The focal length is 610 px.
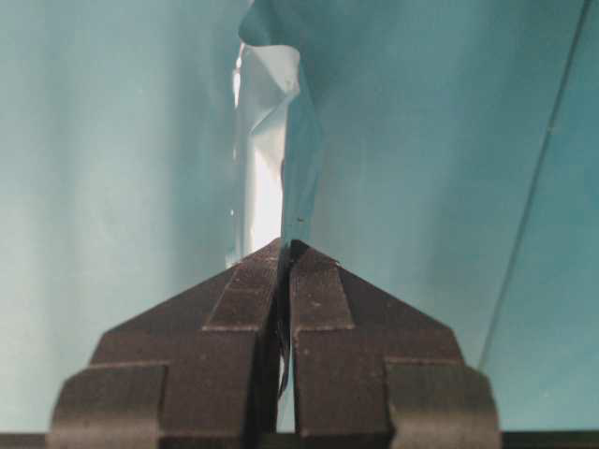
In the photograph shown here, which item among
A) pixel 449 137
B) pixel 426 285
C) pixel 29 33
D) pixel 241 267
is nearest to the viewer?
pixel 241 267

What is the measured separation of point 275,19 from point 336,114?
5.3 centimetres

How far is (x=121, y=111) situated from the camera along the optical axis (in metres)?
0.278

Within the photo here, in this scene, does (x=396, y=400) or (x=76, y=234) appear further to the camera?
(x=76, y=234)

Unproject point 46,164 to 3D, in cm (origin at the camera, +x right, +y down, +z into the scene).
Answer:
(-11.8, -3.3, 28.7)

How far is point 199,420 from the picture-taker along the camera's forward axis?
7.8cm

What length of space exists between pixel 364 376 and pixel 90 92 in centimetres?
23.3

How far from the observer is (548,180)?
32.0cm

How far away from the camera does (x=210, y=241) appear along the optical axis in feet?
1.039

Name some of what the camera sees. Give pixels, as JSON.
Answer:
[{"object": "bag", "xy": [267, 140]}]

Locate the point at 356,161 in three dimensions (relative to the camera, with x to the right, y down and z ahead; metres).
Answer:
(0.030, -0.036, 0.303)

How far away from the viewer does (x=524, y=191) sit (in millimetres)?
322

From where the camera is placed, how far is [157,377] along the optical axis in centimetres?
7.9

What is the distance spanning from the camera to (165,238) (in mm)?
313

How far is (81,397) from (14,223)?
24.9 cm

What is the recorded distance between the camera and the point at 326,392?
0.079 meters

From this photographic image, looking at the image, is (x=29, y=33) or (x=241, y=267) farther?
(x=29, y=33)

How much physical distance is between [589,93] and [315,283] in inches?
9.63
